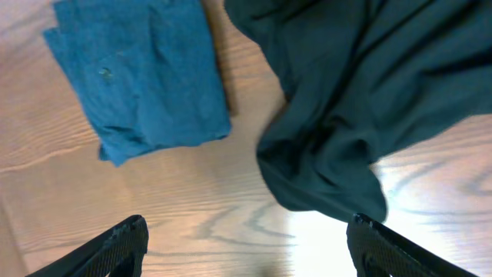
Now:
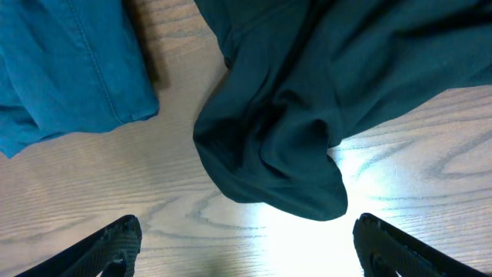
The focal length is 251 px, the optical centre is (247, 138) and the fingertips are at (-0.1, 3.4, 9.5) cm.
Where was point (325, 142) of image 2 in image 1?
[366, 158]
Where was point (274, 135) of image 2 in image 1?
[324, 149]
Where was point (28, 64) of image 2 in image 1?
[152, 97]
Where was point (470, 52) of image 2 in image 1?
[486, 86]
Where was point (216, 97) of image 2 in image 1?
[277, 122]
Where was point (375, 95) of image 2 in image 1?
[407, 120]
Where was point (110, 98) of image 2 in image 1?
[202, 121]
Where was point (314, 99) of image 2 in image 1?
[357, 121]
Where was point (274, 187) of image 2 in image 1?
[325, 192]
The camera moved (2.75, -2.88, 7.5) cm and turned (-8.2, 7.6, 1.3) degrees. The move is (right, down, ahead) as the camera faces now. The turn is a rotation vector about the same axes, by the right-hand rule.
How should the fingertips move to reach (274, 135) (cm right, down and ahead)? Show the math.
Match in image 1: (324, 149)
Lens distortion: small
Without the rotation = (324, 149) rotated by (8.2, -7.6, -1.3) degrees = (289, 112)
Parallax in y = 112 − 135 = -23 px
Pixels from centre = 112 − 138 = -26 px
Depth = (focal length × move down − pixels from centre × move ahead) / parallax = (251 × (-2.88) − (-26) × 7.5) / (-23) = (-722.88 − (-195)) / (-23) = -527.88 / (-23) = 23.0 cm
Right of the camera = (x − centre x) × depth / focal length = (274 − 247) × 23.0 / 251 = 2.5 cm
Down from the camera = (y − centre y) × depth / focal length = (135 − 138) × 23.0 / 251 = -0.3 cm
Offset = (right, down, depth) − fingertips = (2.5, -0.3, 23.0) − (-0.1, 3.4, 9.5) = (2.6, -3.7, 13.5) cm
Is that point where the fingertips would close? no
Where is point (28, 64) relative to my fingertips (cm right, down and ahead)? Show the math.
Match in image 1: (152, 97)
Lens distortion: small
Without the rotation = (152, 97) rotated by (8.2, -7.6, -1.3) degrees = (106, 58)
Parallax in x = 106 − 28 = 78 px
Pixels from centre = 106 − 247 = -141 px
Depth = (focal length × move right − pixels from centre × move ahead) / parallax = (251 × 2.75 − (-141) × 7.5) / 78 = (690.25 − (-1057.5)) / 78 = 1747.75 / 78 = 22.4 cm
Right of the camera ≈ -19.9 cm
Down from the camera ≈ -6.8 cm
Offset = (right, down, depth) − fingertips = (-19.9, -6.8, 22.4) − (-0.1, 3.4, 9.5) = (-19.8, -10.2, 12.9) cm
Is that point where the fingertips would close? no
